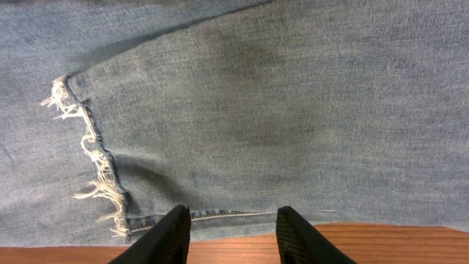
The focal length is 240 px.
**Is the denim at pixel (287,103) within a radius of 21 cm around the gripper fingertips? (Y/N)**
Y

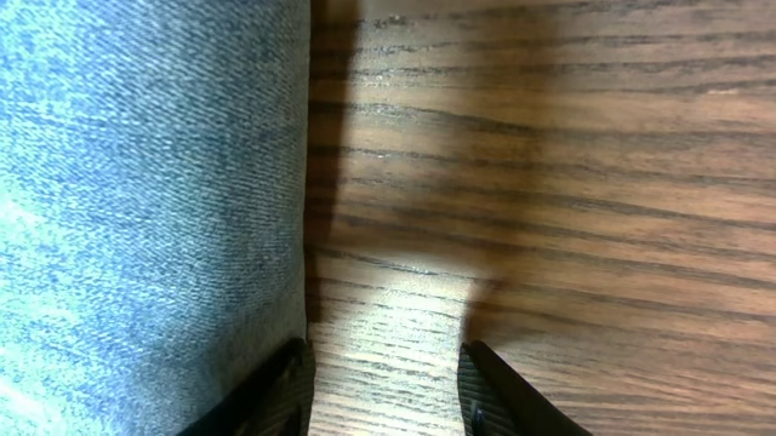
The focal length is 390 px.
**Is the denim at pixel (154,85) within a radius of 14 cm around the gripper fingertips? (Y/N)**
Y

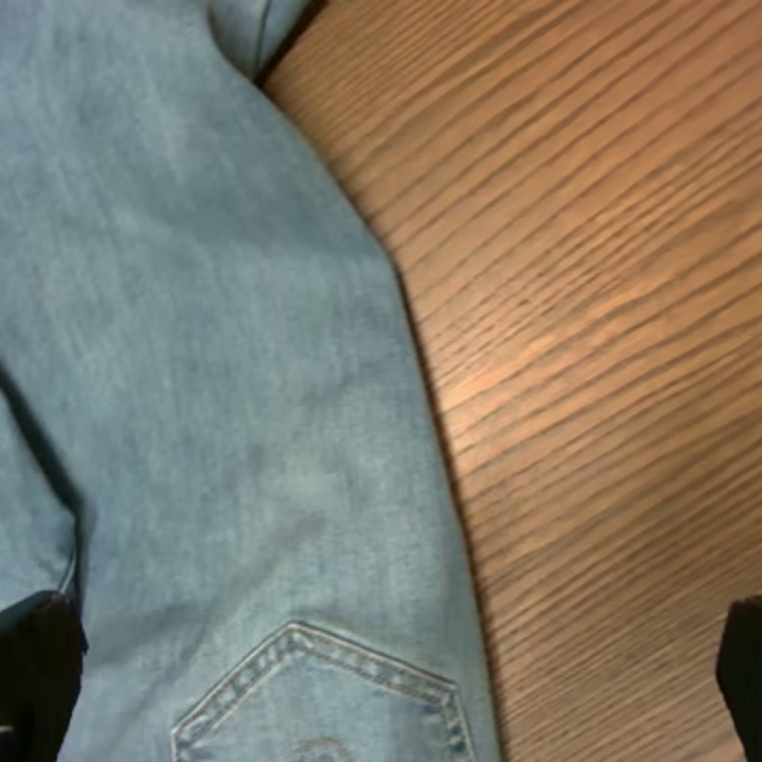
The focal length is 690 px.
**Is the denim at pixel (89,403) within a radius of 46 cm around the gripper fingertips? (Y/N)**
Y

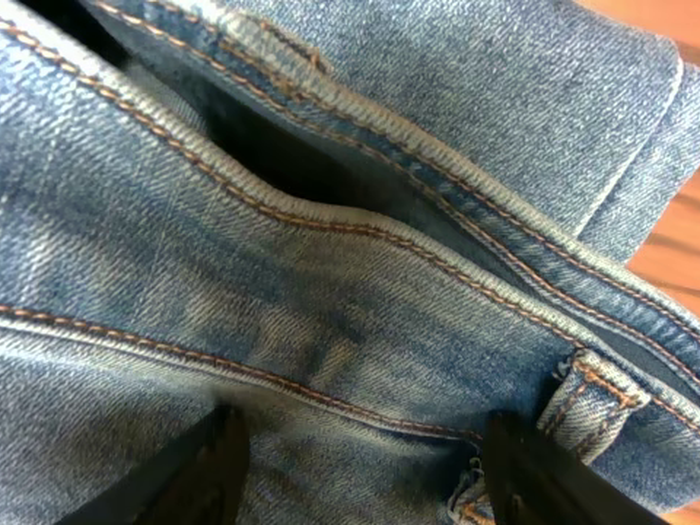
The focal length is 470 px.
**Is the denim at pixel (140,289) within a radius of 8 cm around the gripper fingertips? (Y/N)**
Y

